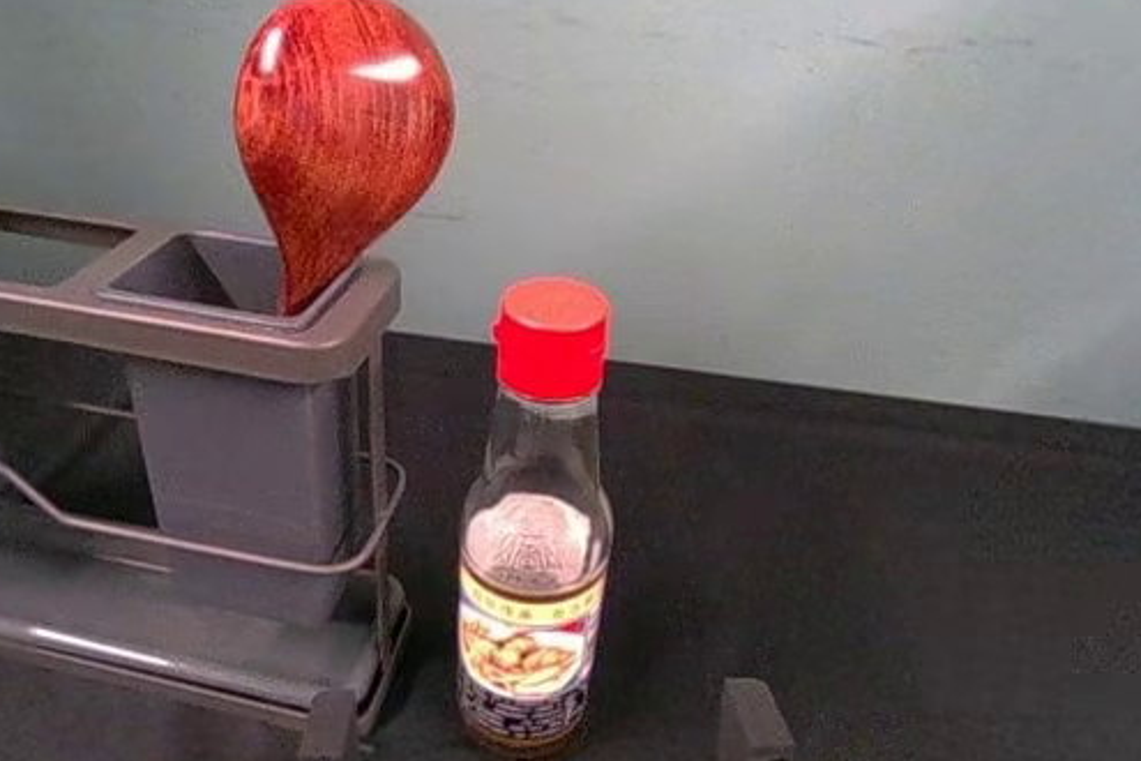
Ignore everything else; how wide is the bottle near (531,612)?
1.7 in.
How far back from the lens is the bottle near (531,612)?
10.5 in.
